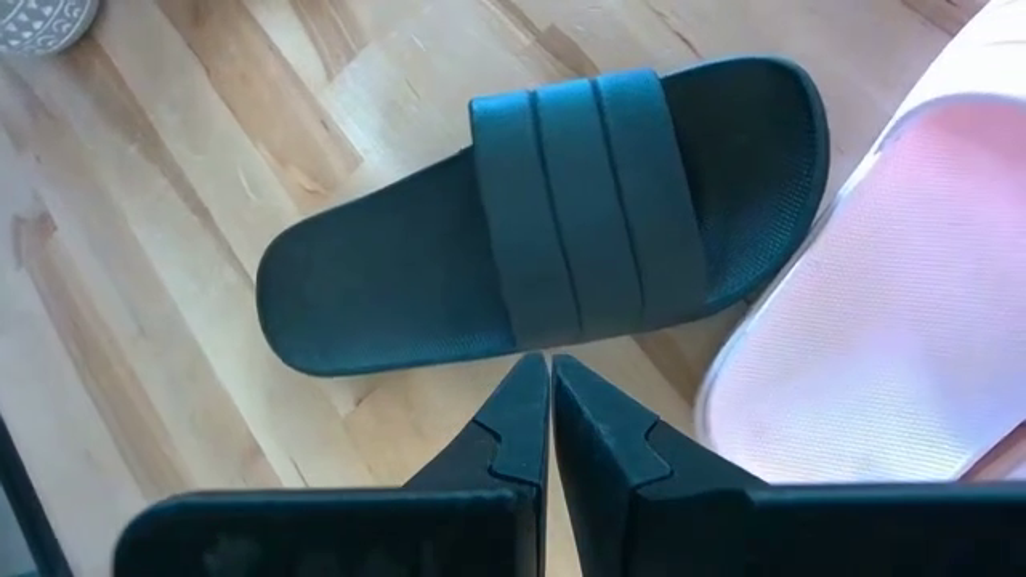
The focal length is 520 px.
width across the black slide at pixel (618, 210) (inches): 3.5
the black slide at pixel (618, 210) len (inches): 9.1
line length the pink slide at pixel (863, 390) to the black slide at pixel (618, 210) (inches): 3.9
